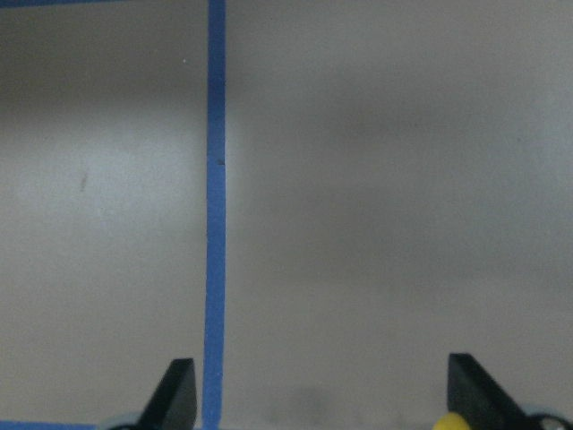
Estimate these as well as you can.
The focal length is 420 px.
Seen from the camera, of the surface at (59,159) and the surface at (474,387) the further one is the surface at (59,159).
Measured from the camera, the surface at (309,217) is 216 millimeters away.
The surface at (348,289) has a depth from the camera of 211 millimeters.
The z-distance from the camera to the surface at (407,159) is 216 millimeters.
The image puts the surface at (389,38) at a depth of 224 millimeters.
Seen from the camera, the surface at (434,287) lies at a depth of 208 millimeters.
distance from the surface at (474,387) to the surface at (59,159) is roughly 224 millimeters
